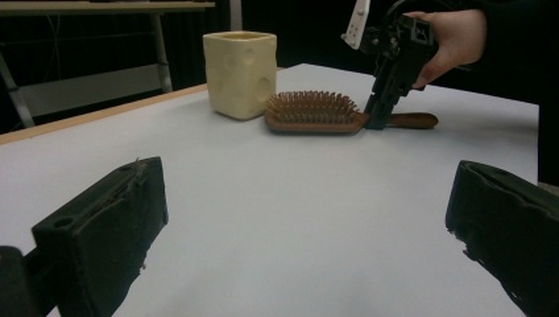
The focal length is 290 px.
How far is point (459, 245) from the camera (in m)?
0.210
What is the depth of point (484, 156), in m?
0.334
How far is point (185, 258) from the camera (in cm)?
19.4
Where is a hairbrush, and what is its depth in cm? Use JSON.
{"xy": [301, 111], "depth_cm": 37.6}
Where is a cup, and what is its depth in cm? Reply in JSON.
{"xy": [239, 50], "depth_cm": 35.8}
